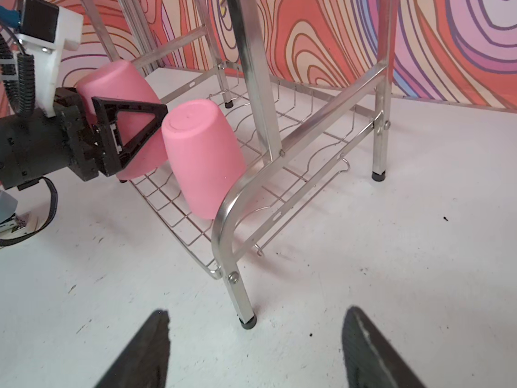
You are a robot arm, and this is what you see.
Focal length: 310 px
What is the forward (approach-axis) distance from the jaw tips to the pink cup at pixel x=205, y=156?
0.195 m
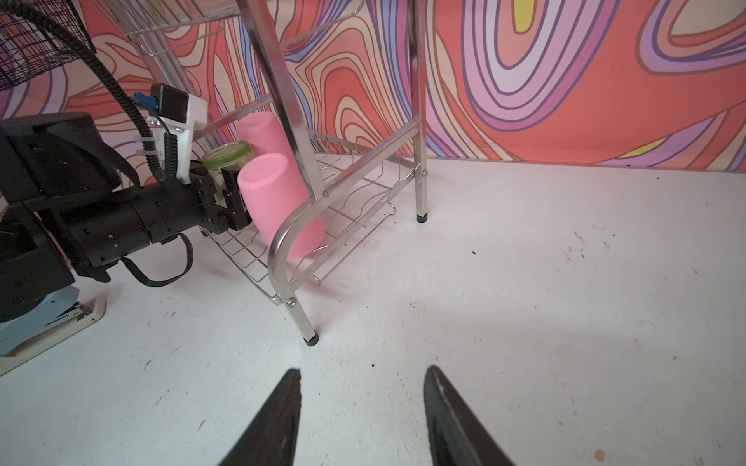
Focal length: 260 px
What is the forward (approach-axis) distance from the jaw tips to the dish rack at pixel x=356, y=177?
0.186 m
